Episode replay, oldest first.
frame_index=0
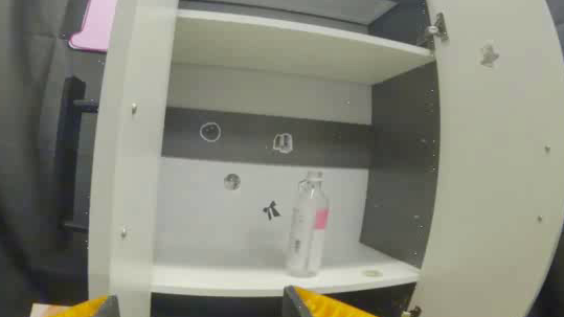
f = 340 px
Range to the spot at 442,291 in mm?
Approx. 499 mm
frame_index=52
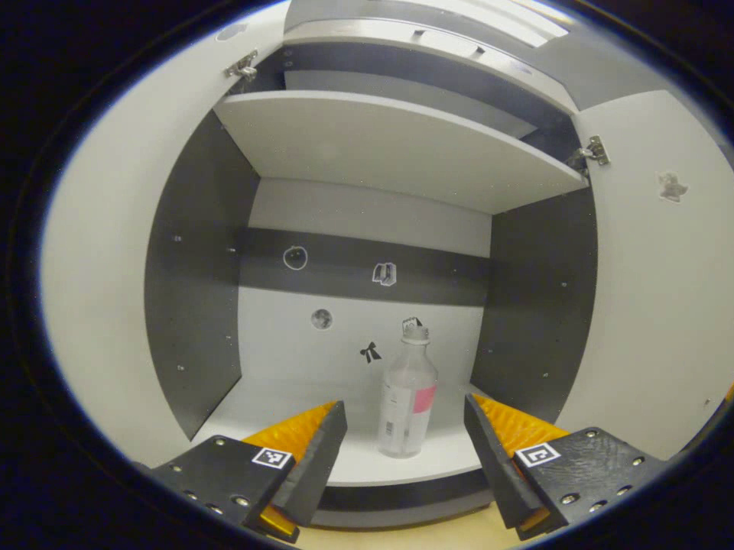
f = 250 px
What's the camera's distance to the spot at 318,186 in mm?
Approx. 438 mm
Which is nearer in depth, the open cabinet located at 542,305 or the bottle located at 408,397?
The bottle
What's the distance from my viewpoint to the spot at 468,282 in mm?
Approx. 486 mm
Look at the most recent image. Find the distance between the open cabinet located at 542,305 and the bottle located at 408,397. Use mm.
Approx. 279 mm
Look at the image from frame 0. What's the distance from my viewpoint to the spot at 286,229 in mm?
Approx. 793 mm
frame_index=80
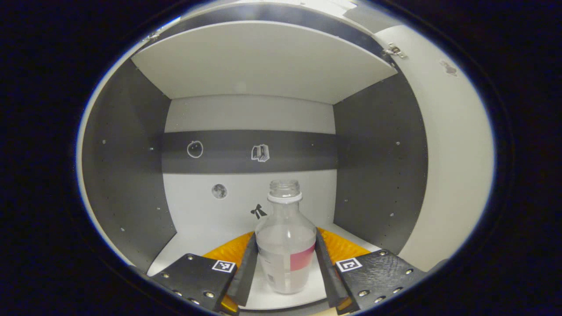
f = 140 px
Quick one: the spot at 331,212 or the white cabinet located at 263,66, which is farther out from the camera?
The spot at 331,212
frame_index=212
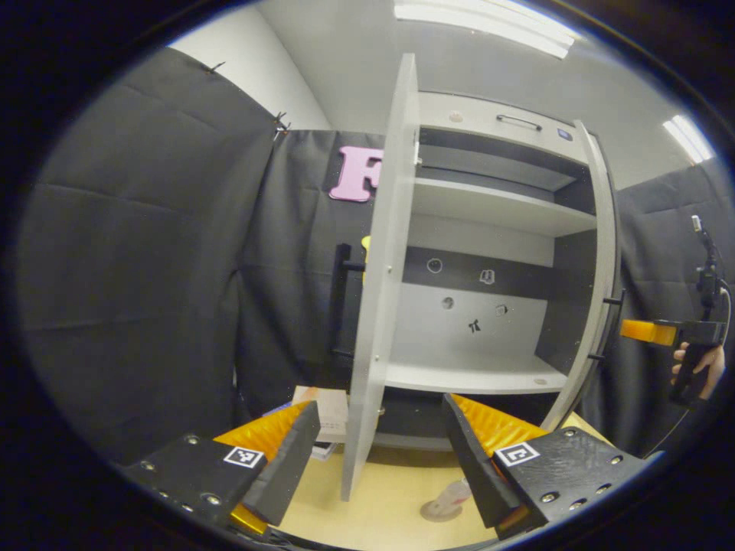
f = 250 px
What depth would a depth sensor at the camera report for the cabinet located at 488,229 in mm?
Approx. 687 mm
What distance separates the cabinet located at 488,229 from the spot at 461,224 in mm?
Approx. 90 mm
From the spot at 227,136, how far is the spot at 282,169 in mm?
Approx. 333 mm
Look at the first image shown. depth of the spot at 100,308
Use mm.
Approx. 126 mm
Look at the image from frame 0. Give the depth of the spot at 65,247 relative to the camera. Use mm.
Approx. 751 mm
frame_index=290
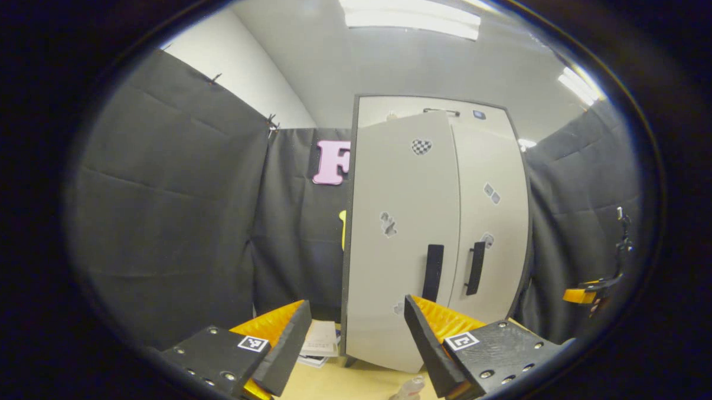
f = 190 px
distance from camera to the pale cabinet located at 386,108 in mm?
Approx. 520 mm
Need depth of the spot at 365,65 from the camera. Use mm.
Approx. 1543 mm
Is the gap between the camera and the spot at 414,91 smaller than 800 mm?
No
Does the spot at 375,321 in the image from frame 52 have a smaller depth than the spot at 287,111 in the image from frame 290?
Yes
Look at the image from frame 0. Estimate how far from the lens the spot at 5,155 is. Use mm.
Approx. 682 mm
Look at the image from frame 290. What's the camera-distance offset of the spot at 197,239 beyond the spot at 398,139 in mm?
Approx. 128 mm
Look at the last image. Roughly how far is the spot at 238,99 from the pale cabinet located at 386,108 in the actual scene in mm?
Approx. 965 mm
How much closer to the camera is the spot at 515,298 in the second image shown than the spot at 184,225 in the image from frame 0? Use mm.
329 mm
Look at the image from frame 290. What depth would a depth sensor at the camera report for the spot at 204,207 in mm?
Approx. 651 mm
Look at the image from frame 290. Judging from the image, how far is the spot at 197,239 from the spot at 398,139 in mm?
Approx. 878 mm
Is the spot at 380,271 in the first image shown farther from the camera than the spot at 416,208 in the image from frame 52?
Yes
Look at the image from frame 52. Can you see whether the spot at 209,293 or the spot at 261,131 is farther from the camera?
The spot at 209,293
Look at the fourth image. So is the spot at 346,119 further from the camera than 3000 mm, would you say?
No
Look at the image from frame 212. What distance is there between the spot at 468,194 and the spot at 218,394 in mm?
Approx. 1115 mm
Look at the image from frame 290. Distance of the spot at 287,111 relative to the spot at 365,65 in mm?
Approx. 1028 mm
